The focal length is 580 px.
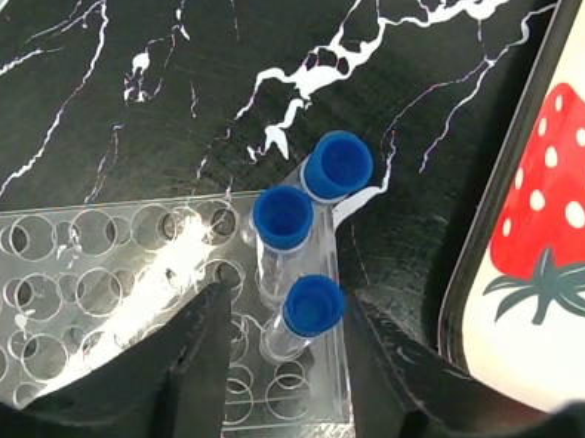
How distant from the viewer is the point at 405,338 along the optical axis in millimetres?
110

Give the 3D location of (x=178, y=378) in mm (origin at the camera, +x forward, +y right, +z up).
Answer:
(87, -17, -24)

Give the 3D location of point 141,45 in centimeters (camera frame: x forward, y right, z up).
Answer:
(21.2, -5.5, 6.4)

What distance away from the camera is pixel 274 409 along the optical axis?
0.212m

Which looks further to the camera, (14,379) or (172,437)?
(14,379)

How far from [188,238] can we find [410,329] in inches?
3.48

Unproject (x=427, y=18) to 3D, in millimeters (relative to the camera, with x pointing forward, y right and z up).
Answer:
(213, 50, 74)

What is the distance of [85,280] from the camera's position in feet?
0.687

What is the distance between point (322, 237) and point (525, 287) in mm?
77

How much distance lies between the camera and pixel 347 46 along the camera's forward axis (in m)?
0.213

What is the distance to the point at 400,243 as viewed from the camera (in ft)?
0.700

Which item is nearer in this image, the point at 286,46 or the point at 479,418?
the point at 479,418

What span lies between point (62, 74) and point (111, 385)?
16.0cm

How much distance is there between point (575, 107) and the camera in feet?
0.685

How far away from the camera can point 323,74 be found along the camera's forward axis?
0.213 m

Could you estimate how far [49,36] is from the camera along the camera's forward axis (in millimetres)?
212

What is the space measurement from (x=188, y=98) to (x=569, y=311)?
16.0 centimetres

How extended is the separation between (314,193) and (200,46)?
10.8 centimetres

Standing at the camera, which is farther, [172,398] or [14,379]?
[14,379]

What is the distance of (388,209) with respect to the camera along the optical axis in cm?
21.3

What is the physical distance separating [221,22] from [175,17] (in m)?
0.017
